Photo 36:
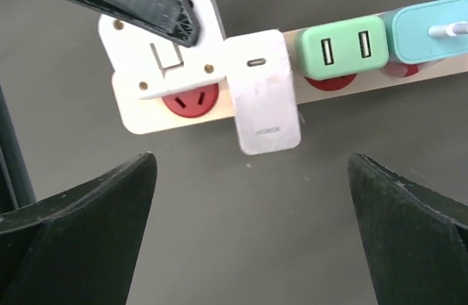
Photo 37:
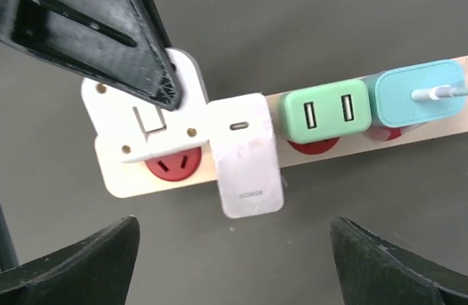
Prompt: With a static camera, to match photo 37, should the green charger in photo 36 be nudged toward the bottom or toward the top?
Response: toward the bottom

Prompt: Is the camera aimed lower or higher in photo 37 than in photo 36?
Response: higher

